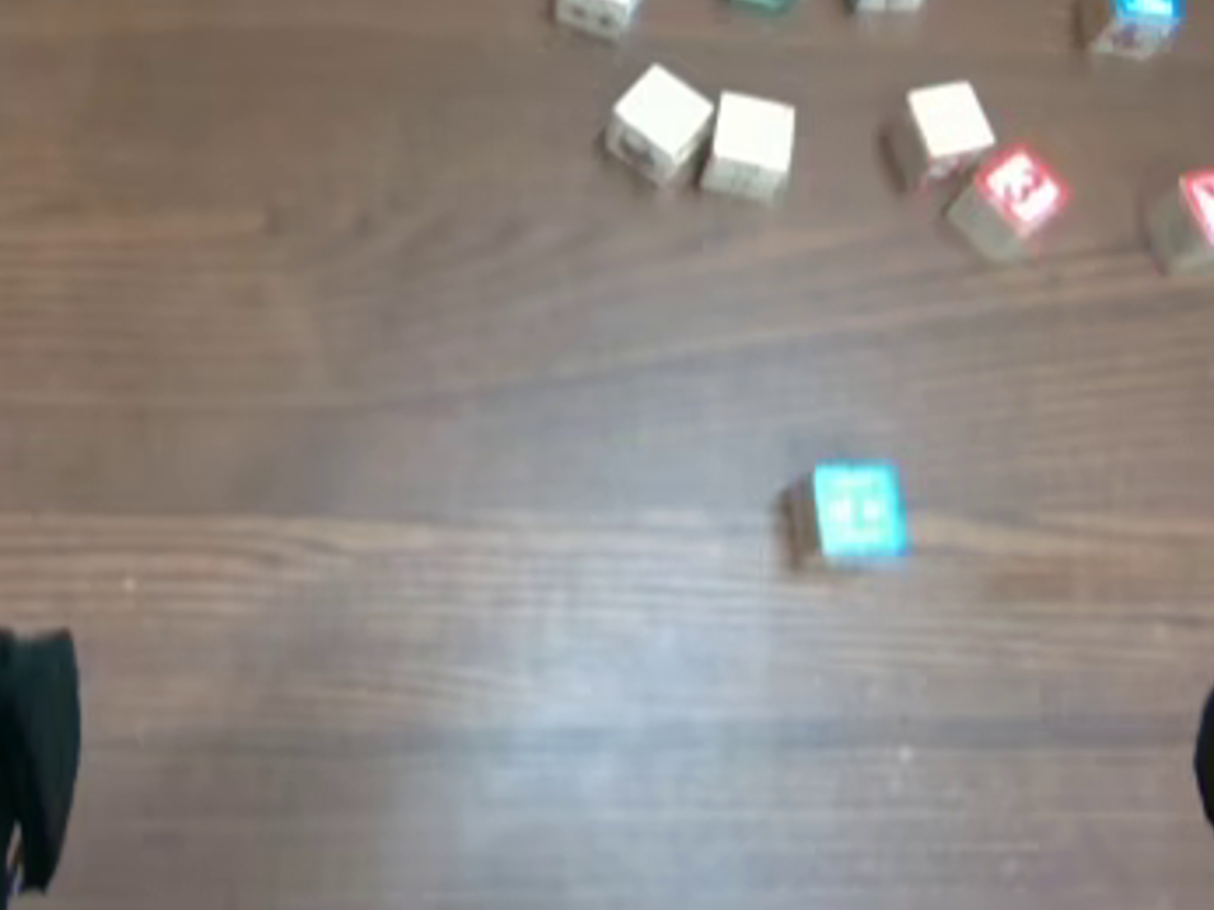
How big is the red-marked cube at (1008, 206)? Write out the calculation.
Physical span ≈ 4.4 cm
Edge pixels: (976, 249), (1041, 163)
Span in pixels = √((1041 - 976)² + (249 - 163)²) = 108 px
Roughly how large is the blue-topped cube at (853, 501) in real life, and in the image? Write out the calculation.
Physical span ≈ 3.4 cm
Edge pixels: (853, 463), (853, 561)
Span in pixels = 561 - 463 = 98 px
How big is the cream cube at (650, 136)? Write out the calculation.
Physical span ≈ 4.0 cm
Edge pixels: (629, 166), (686, 86)
Span in pixels = √((686 - 629)² + (166 - 86)²) = 98 px
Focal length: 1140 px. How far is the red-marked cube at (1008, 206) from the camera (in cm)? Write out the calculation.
Depth = focal length × physical span / span in pixels = 1140 × 4.4 / 108 = 46.4 cm
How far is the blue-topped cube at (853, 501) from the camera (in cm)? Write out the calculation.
Depth = focal length × physical span / span in pixels = 1140 × 3.4 / 98 = 39.6 cm
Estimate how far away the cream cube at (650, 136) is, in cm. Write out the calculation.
Depth = focal length × physical span / span in pixels = 1140 × 4.0 / 98 = 46.5 cm
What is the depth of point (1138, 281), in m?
0.486
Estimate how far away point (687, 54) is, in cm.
50.9
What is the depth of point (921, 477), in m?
0.439
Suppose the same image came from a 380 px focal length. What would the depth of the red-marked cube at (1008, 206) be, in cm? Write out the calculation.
Depth = focal length × physical span / span in pixels = 380 × 4.4 / 108 = 15.5 cm
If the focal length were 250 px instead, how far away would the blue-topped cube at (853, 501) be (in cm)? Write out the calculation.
Depth = focal length × physical span / span in pixels = 250 × 3.4 / 98 = 8.7 cm
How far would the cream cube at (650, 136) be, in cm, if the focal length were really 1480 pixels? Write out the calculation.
Depth = focal length × physical span / span in pixels = 1480 × 4.0 / 98 = 60.4 cm
